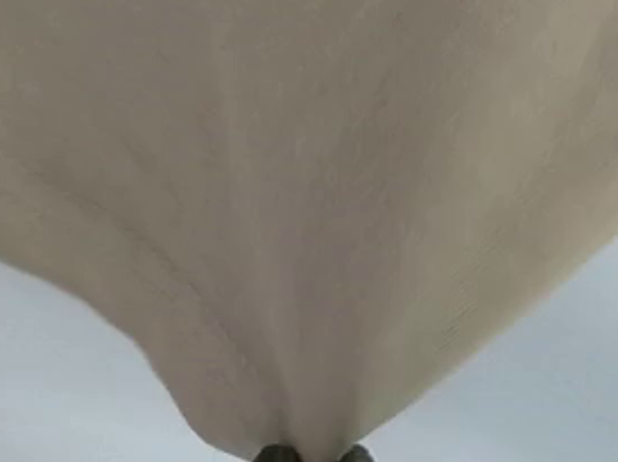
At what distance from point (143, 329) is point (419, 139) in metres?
0.076

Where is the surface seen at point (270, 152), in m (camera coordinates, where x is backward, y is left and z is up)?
(-0.145, 0.006, 0.012)

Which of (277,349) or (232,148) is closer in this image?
(232,148)

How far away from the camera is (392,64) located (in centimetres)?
13.0

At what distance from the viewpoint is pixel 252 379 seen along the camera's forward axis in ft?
0.586

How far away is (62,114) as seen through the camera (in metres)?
0.150

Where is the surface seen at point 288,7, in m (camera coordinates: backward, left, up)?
(-0.129, 0.003, 0.031)

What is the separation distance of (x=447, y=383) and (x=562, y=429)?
0.084 ft

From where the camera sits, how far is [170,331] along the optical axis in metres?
0.179

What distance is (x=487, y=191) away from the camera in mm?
141

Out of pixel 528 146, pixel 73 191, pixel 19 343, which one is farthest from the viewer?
pixel 19 343

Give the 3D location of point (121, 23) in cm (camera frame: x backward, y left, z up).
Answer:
(-13.7, 2.8, 3.0)

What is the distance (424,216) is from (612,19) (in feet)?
0.134

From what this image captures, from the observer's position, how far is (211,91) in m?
0.141

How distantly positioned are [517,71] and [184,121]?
0.053m

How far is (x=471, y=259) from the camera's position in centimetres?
15.0

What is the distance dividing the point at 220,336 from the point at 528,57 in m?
0.082

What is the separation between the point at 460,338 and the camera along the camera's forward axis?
163 millimetres

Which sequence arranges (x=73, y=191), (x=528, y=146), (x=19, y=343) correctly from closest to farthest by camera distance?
(x=528, y=146)
(x=73, y=191)
(x=19, y=343)

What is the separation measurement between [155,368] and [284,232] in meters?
0.054

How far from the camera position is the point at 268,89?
139 millimetres

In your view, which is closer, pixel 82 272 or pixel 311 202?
pixel 311 202

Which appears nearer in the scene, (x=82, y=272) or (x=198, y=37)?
(x=198, y=37)
